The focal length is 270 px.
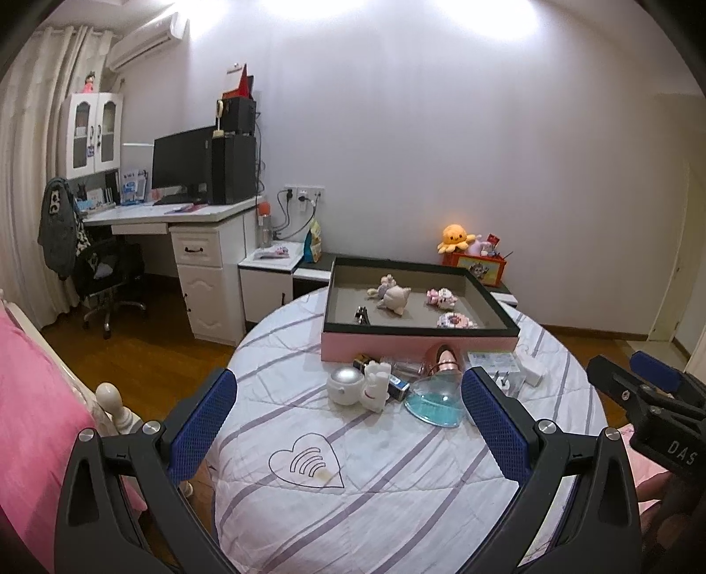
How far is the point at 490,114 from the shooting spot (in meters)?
1.151

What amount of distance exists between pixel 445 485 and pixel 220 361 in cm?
134.2

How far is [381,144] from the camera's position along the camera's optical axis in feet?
4.382

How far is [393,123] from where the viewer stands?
50.17 inches

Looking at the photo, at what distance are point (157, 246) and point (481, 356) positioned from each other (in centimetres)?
229.8

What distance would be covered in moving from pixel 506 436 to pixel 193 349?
159.6cm

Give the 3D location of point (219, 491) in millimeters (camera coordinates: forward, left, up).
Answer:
(176, 115, -182)

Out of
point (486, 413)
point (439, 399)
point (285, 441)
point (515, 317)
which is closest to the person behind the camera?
point (486, 413)

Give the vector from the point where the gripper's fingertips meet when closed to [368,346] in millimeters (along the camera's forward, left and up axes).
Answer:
(206, -28, -35)

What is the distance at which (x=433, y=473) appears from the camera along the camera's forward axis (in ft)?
0.664

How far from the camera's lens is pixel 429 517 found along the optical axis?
0.160 metres

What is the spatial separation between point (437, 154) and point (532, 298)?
1.169 m

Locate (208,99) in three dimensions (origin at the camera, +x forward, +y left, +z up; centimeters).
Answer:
(128.1, 90.1, 125.3)

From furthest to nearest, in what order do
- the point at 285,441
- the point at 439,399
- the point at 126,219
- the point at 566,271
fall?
1. the point at 566,271
2. the point at 126,219
3. the point at 439,399
4. the point at 285,441

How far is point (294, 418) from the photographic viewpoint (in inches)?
10.11

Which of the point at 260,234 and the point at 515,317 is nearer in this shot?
the point at 515,317

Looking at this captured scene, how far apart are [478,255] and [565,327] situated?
1.179m

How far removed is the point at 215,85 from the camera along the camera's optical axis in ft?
4.049

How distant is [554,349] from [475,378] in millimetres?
433

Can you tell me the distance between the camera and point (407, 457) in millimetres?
221

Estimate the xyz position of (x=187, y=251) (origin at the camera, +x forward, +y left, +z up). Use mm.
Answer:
(1149, 770, 192)

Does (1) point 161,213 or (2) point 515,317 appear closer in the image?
(2) point 515,317

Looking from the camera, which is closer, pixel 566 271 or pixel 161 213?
pixel 161 213

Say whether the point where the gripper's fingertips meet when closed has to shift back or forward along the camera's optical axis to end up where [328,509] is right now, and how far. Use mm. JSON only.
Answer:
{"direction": "forward", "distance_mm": 39}

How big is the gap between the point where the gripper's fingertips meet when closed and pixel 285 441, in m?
0.161

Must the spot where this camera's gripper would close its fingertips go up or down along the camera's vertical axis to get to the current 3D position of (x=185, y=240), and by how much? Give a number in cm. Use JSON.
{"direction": "up", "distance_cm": 27.3}

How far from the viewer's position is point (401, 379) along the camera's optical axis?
1.029 feet
